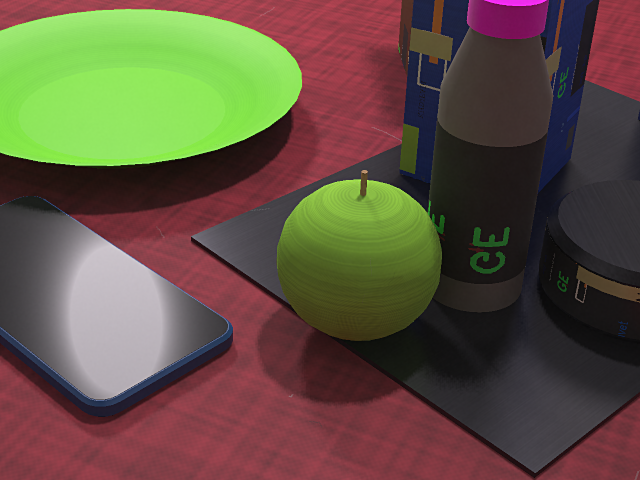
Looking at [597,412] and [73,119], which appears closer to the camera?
[597,412]

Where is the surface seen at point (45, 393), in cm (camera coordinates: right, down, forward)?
(-10.6, 5.9, 41.7)

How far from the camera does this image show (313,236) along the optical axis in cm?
41.5

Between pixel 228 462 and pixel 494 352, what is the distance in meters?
0.12

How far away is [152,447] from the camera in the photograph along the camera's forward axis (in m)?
0.39

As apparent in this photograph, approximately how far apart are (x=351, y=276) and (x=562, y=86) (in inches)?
7.19

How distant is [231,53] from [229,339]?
26.6cm

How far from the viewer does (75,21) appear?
67.2cm

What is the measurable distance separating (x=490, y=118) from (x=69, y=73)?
0.32 metres

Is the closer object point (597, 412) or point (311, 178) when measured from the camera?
point (597, 412)

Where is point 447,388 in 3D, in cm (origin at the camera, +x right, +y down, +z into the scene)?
(5.0, 5.8, 42.3)

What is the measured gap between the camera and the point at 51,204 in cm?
51.7

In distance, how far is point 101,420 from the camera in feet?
1.33

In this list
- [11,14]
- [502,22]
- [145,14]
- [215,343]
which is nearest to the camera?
[502,22]

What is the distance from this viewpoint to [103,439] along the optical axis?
39.7cm

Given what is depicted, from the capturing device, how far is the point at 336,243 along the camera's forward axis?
1.345ft

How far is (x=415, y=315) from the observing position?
0.43 meters
